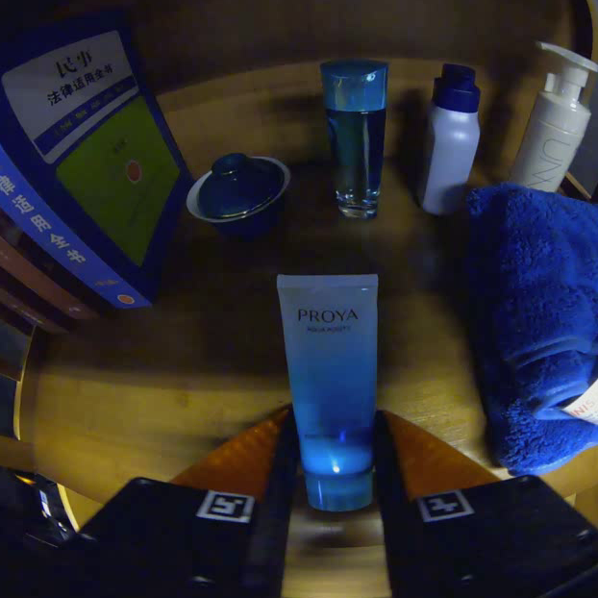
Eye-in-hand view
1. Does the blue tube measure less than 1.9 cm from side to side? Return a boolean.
False
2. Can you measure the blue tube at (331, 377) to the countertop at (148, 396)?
~16.2 cm.
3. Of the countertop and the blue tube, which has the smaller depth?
The blue tube.
